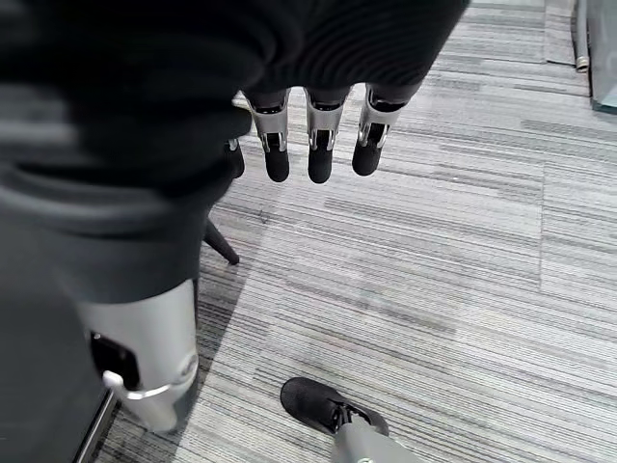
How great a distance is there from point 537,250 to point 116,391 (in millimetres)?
705

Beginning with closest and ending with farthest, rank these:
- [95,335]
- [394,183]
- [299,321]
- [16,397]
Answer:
[95,335], [16,397], [299,321], [394,183]

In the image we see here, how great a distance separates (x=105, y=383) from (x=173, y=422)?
34mm

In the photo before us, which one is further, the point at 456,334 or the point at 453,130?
the point at 453,130

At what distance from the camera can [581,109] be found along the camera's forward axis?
0.682 metres

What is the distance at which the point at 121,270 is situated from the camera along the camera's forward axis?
0.204 feet

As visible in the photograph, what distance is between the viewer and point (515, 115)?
0.702 metres

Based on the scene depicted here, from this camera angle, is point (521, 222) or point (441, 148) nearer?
point (521, 222)

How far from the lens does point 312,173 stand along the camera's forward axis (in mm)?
195

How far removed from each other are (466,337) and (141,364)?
1.917 ft

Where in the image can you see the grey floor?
[462, 241]

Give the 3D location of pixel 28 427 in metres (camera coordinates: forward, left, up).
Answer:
(0.253, 0.219, -0.153)

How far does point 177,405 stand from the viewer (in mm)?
95

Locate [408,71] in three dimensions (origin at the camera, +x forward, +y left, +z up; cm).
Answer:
(8.4, -3.2, 4.7)

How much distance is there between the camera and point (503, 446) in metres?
0.467

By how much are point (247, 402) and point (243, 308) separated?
168 mm

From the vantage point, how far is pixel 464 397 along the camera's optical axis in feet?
1.637

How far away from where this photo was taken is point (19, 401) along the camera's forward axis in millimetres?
242
